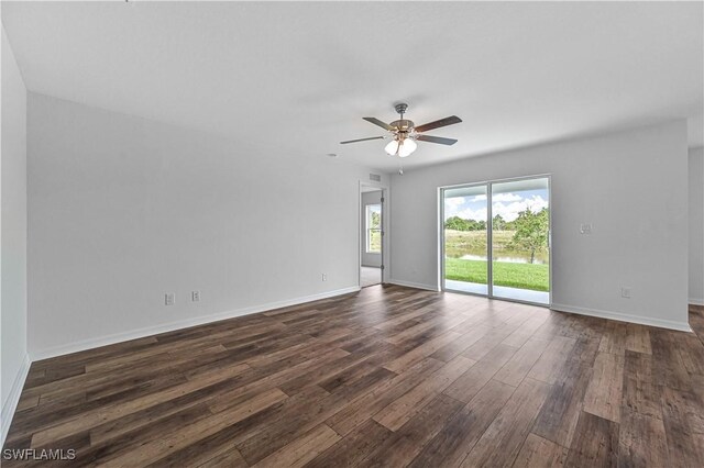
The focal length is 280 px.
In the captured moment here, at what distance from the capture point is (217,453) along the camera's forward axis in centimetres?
156

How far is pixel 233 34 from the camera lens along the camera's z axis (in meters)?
1.97

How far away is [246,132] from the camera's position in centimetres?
391

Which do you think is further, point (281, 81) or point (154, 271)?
point (154, 271)

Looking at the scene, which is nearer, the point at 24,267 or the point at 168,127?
the point at 24,267

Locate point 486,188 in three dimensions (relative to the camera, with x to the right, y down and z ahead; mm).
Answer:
(2545, -862, 5266)

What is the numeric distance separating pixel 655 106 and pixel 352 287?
499 centimetres

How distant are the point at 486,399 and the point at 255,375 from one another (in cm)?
188

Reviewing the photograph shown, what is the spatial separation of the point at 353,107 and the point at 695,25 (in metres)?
2.58

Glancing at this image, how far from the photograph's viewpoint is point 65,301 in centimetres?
288

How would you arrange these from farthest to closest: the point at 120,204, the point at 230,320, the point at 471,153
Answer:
the point at 471,153
the point at 230,320
the point at 120,204

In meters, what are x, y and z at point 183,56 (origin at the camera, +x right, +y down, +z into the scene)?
(-1.34, -1.41, 2.21)

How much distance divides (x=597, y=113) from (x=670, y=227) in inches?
72.2

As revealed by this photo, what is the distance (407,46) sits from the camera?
207cm

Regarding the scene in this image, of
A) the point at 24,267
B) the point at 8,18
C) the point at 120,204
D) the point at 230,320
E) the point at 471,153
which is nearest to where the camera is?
the point at 8,18

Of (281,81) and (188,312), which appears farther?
(188,312)

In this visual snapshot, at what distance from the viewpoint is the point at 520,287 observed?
5270 mm

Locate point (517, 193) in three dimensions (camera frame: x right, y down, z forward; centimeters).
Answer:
(294, -71, 495)

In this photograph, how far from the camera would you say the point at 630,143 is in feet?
12.6

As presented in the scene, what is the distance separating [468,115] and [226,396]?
3.72 m

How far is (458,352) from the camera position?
2887 millimetres

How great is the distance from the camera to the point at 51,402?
204 cm

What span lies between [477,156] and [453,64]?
3261mm
